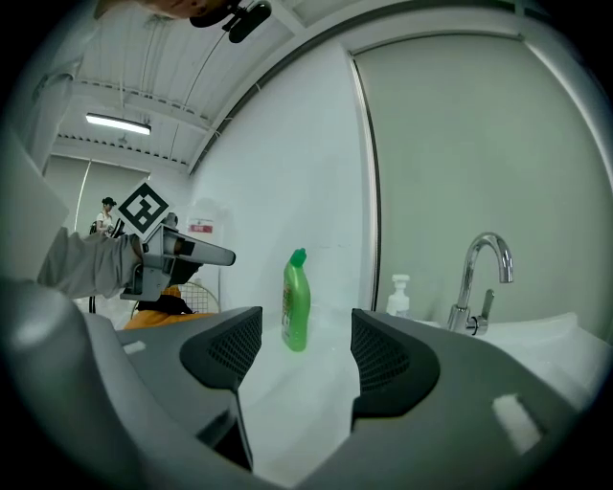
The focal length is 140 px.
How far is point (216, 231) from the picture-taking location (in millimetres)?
1071

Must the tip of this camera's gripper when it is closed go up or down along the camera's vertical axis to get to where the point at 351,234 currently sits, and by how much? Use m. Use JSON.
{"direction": "up", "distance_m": 0.069}

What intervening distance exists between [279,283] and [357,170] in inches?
20.44

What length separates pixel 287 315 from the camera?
11.55 inches

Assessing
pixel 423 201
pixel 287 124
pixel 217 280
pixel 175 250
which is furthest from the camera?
pixel 217 280

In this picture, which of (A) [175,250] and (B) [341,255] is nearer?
(A) [175,250]

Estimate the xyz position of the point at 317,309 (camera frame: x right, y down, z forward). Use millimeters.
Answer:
(36, 227, 447)

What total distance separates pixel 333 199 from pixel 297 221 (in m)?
0.169

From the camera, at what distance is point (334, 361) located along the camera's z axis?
0.815 feet

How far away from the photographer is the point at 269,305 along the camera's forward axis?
620 mm

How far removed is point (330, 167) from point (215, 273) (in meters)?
1.119

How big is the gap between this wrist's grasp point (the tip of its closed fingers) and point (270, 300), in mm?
576

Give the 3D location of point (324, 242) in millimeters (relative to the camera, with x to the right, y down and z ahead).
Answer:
(58, 7, 477)

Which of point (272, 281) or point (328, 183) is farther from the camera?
point (272, 281)

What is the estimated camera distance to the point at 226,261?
19.6 centimetres

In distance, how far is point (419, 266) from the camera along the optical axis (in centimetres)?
40.1

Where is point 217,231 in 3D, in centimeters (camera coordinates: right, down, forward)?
(-72.1, -7.5, 107.2)

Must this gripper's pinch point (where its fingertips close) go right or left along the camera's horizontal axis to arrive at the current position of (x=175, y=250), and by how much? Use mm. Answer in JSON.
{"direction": "left", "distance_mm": 168}

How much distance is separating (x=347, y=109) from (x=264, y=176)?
521 millimetres

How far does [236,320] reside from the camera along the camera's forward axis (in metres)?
0.069

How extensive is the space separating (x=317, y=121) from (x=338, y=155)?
26.4cm

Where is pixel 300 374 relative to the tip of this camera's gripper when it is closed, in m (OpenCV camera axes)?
(-0.005, 0.199, 0.107)

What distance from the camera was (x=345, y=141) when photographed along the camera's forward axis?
45.4 centimetres

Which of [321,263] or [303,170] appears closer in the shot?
[321,263]

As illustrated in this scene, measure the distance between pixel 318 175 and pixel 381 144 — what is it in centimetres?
31.4

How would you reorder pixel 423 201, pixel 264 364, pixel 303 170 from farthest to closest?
pixel 303 170 > pixel 423 201 > pixel 264 364

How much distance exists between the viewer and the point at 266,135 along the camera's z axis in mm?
812
